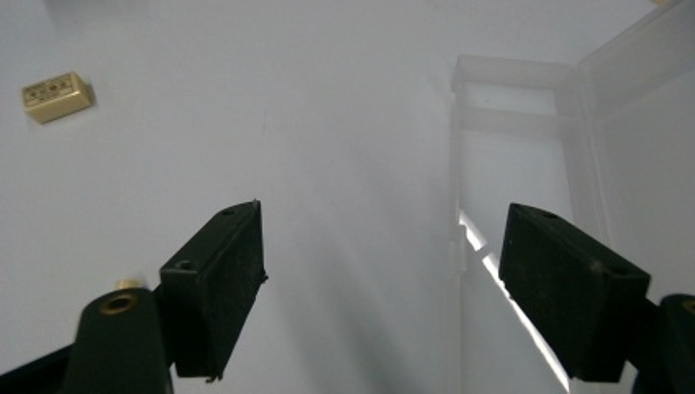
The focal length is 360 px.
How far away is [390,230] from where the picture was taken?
0.191m

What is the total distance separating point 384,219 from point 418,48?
0.445 feet

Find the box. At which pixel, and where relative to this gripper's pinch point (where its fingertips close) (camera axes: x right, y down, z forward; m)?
(574, 123), offset (0.134, -0.052, 0.110)

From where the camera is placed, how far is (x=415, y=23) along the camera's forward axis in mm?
266

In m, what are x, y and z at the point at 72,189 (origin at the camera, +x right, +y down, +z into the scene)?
(-0.159, -0.004, 0.205)

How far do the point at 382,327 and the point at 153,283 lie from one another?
11.7 centimetres

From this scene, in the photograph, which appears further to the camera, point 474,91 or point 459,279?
point 474,91

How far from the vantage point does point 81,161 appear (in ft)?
0.700

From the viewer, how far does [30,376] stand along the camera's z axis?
0.187 ft

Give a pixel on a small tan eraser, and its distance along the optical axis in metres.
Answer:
(54, 96), 0.220 metres

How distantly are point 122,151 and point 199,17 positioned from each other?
12.5cm

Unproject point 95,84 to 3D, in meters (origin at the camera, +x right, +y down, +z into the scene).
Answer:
(-0.171, -0.076, 0.241)

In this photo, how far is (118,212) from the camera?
19.8 centimetres

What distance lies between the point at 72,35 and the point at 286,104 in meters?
0.178

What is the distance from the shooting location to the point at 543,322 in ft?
0.267

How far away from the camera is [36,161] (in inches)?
8.41

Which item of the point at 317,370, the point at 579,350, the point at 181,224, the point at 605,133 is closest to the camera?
the point at 579,350

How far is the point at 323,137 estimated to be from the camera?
219 millimetres

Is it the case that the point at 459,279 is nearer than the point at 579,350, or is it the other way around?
the point at 579,350
